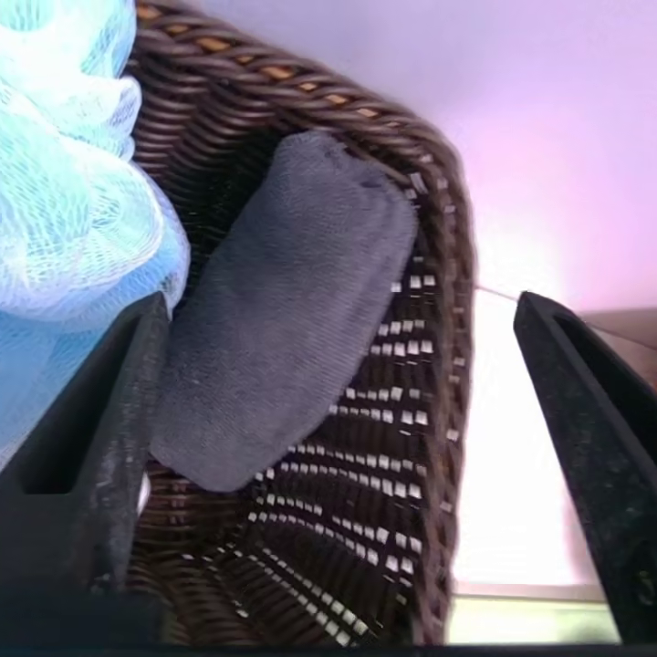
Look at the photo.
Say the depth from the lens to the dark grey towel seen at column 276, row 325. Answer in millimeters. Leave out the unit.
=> 196
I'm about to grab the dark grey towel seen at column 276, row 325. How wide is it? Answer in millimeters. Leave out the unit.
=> 63
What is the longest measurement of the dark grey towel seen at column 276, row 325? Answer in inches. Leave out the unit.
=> 5.0
